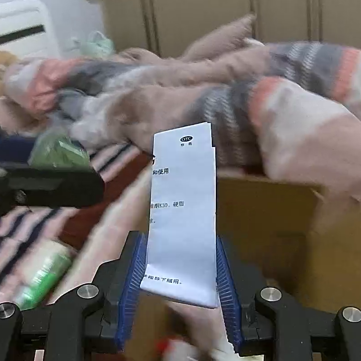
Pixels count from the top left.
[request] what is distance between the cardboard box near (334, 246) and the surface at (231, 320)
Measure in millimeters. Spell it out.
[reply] One hundred seventy-three millimetres.
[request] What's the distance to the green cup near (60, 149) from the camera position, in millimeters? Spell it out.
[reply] One hundred forty-eight millimetres.
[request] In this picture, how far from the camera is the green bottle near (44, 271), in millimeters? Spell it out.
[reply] Three hundred sixty-four millimetres.
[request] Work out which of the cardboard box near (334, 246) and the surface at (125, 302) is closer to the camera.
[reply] The surface at (125, 302).
